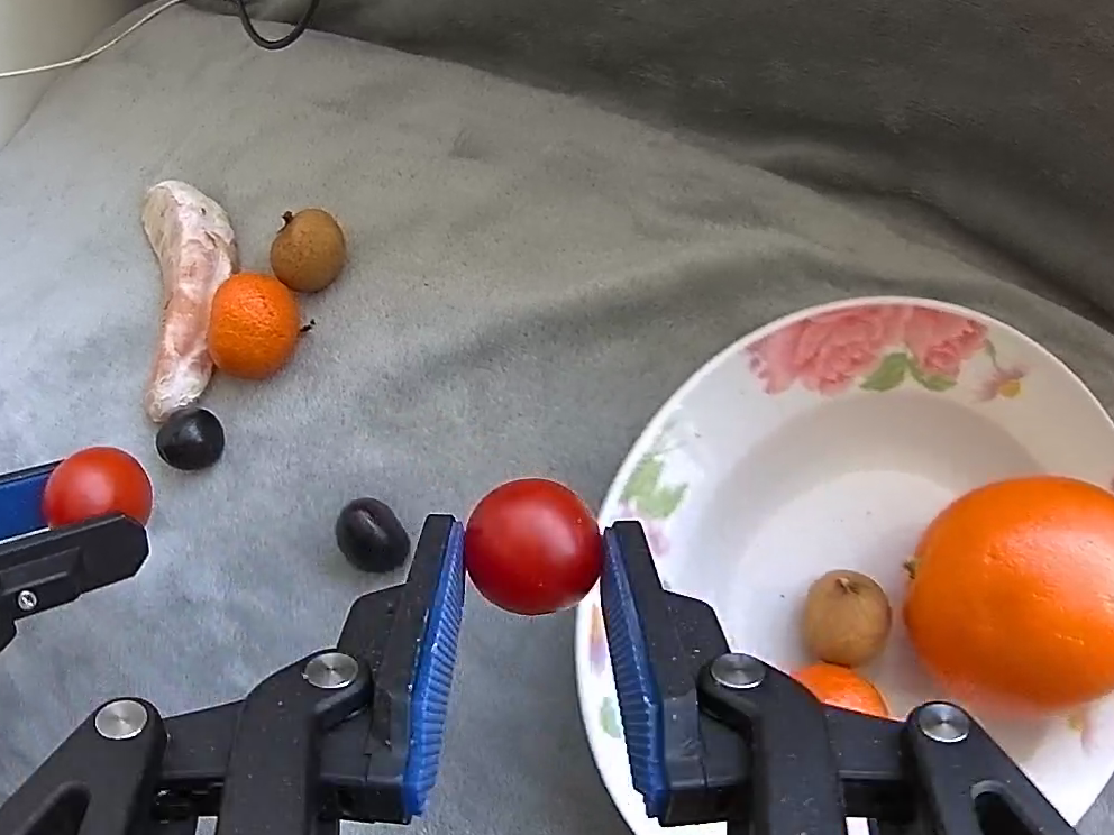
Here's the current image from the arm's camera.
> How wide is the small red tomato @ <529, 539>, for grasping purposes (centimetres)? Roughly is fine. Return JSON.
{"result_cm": 2}
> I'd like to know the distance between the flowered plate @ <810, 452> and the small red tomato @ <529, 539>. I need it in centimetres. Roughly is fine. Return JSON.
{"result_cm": 11}
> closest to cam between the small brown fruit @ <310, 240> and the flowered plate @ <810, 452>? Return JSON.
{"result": "flowered plate"}
